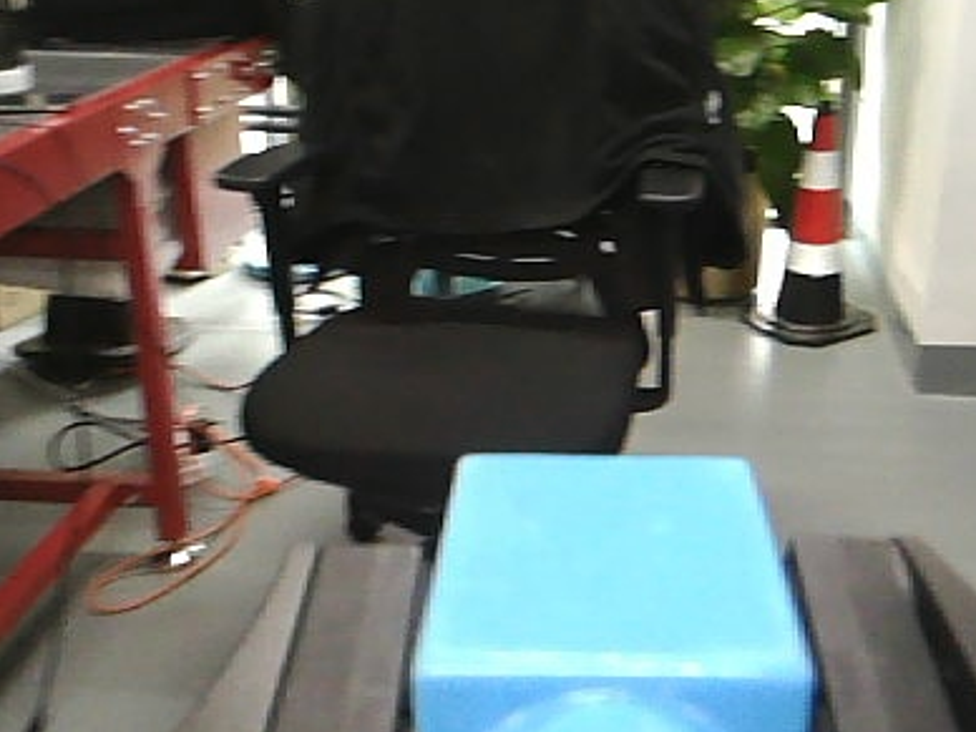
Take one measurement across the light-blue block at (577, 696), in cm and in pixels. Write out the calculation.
Actual size: about 2.9 cm
Edge pixels: (411, 696), (816, 696)
Size in pixels = 816 - 411 = 405 px
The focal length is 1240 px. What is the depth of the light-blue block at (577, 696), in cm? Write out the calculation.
Depth = focal length * actual size / size in pixels = 1240 * 2.9 / 405 = 8.9 cm
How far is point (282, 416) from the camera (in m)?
1.543
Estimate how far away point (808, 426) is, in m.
2.434
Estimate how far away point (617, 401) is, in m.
1.560
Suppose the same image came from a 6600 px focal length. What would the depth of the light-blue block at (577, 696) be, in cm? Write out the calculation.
Depth = focal length * actual size / size in pixels = 6600 * 2.9 / 405 = 47.3 cm
